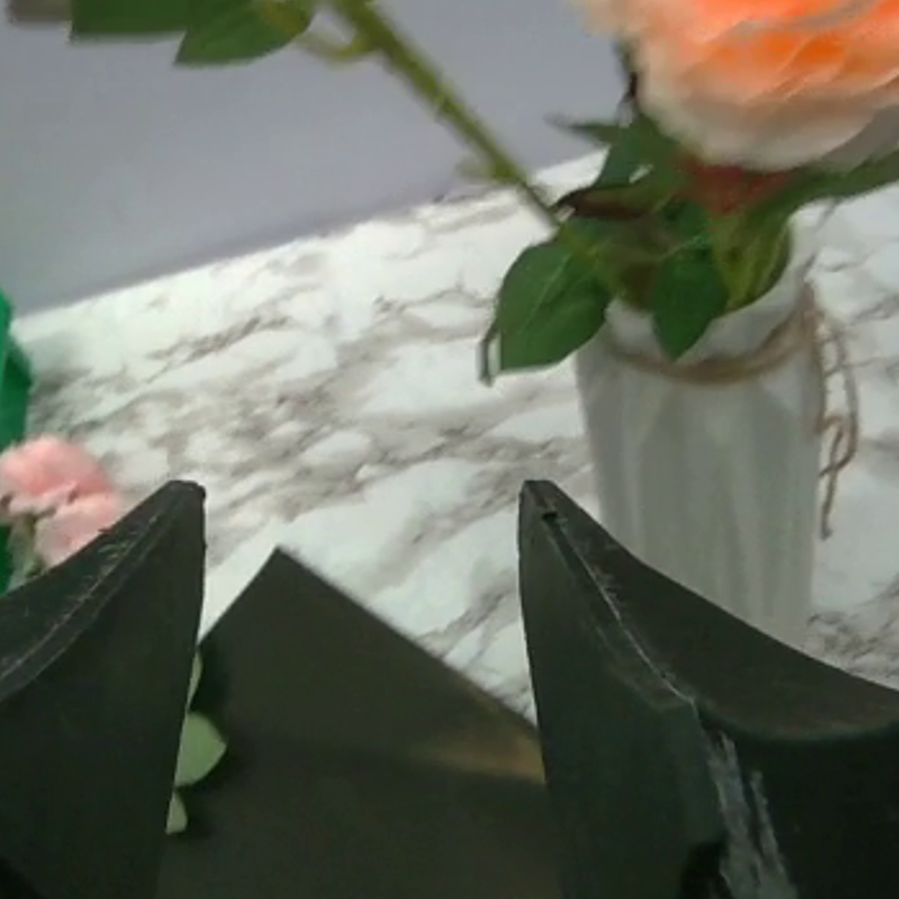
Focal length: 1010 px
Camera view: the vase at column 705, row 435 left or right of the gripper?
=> I'm going with right.
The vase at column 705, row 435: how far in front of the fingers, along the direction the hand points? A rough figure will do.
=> I'd say 0.10 metres.
